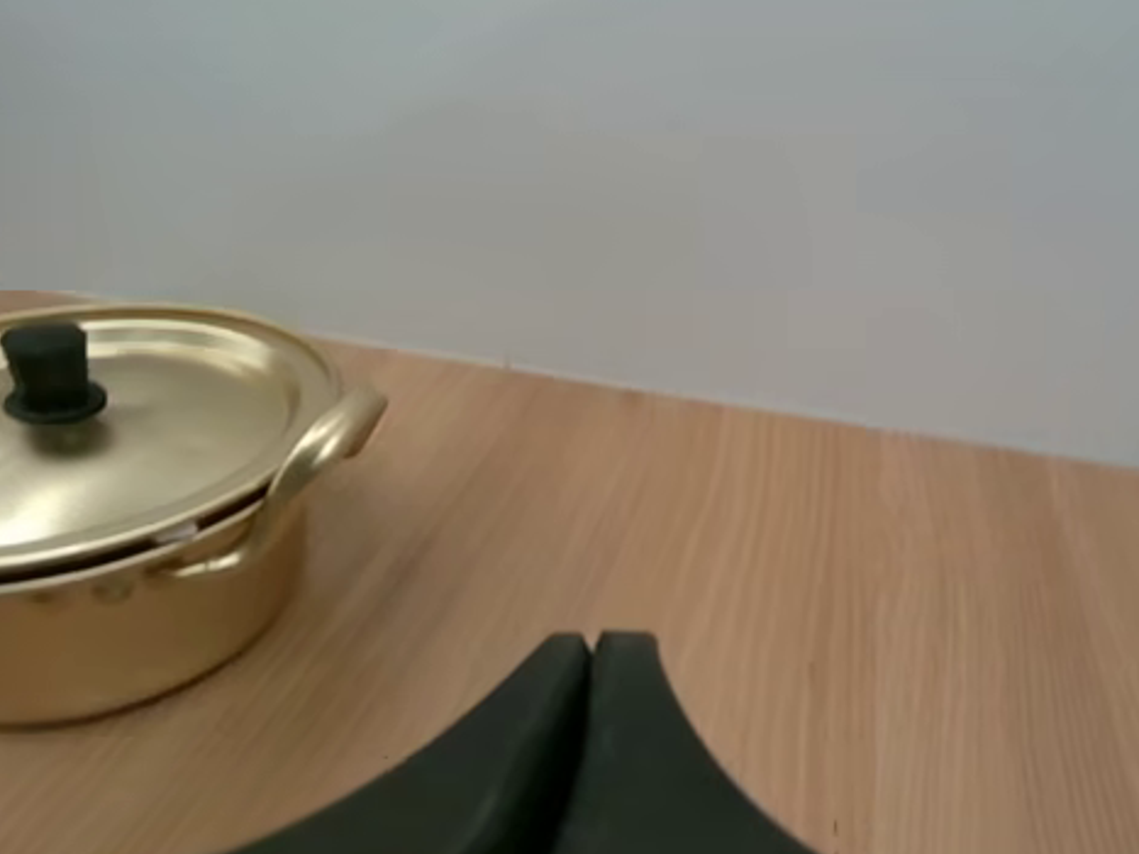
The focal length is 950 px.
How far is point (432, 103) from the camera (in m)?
0.449
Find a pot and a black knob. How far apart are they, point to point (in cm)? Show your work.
Pot: pixel (123, 457), depth ≈ 27.9 cm
Black knob: pixel (47, 352), depth ≈ 28.1 cm
Offset in the image plane ≈ 4.0 cm
Depth offset = 28.1 − 27.9 = 0.2 cm
Straight-line distance = √(offset in the image plane² + depth offset²) = √(4.0² + 0.2²) = 4.0 cm
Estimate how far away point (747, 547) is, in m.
0.392
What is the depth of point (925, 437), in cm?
48.5
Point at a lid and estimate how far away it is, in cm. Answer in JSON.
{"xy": [84, 430], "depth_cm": 28.7}
